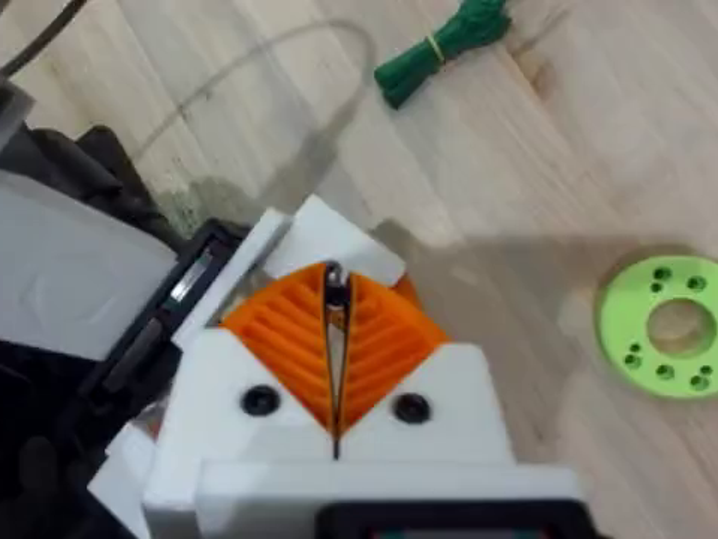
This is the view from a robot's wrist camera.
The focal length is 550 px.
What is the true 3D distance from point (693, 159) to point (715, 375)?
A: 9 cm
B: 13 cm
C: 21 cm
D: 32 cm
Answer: B
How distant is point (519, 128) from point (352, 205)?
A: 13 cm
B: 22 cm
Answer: A
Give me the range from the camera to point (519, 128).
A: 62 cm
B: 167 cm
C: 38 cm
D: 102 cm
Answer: C
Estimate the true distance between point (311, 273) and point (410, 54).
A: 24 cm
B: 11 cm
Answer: A
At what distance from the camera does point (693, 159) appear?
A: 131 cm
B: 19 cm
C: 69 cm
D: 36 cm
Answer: D
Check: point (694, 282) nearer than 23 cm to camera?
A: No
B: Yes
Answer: A
